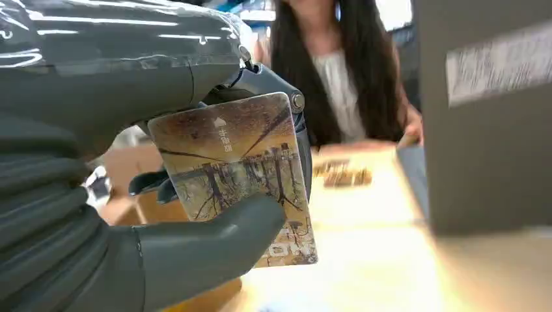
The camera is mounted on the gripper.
**Question:** Estimate depth: the point at [467, 189].
**Answer:** 0.228 m.

**Question:** Is the point at [454, 217] nearer than 0.2 m to the camera or not? Yes or no?
**Answer:** No.

**Question:** From this vantage point, how far off is the point at [314, 112]?
**Answer:** 0.672 m.

**Question:** how far between the point at [467, 189] and the point at [314, 112]
**Answer:** 0.470 m.

**Question:** Hey, which is nearer the camera, the point at [273, 49] or the point at [437, 142]?
**Answer:** The point at [437, 142].

**Question:** What is the depth value of the point at [321, 13]?
**Answer:** 0.591 m.

**Question:** Length of the straight line joining the point at [273, 49] and the point at [321, 13]?
**Answer:** 0.136 m.

**Question:** What's the camera's distance to the point at [374, 116]?
**Answer:** 0.622 m.

